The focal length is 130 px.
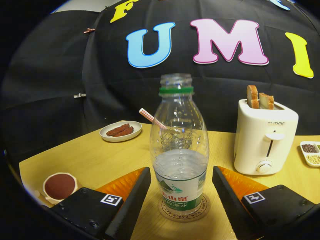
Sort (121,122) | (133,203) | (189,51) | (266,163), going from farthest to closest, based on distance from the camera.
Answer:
(121,122)
(189,51)
(266,163)
(133,203)

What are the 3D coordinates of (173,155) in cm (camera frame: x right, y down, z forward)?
(1.0, 3.4, 10.2)

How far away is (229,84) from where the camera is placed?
0.438 m

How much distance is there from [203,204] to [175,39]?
2.260 ft

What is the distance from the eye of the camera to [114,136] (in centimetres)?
49.5

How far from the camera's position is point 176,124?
0.100m

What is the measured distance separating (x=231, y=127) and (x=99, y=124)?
0.939m

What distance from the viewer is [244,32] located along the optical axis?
0.319m

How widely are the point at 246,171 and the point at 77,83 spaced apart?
3.811ft

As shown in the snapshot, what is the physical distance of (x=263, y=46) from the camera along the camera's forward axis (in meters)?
0.301

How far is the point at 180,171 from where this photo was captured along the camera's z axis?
101 mm

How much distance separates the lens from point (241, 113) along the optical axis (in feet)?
0.698

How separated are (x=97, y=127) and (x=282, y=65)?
1.270 metres

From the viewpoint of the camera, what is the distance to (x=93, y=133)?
1.954 feet

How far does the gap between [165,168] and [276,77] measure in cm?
56.7

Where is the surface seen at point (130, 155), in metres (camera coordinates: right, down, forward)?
(-0.095, 0.125, 0.369)

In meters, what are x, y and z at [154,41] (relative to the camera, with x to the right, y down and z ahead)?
(-0.053, -0.476, 0.551)

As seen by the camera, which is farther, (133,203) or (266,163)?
(266,163)

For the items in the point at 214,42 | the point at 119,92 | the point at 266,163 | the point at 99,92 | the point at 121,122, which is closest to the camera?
the point at 266,163

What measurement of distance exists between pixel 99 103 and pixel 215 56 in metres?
0.877

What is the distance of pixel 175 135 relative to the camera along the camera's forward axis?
0.100 meters

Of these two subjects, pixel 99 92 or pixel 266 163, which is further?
pixel 99 92

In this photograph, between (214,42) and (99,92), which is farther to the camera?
(99,92)
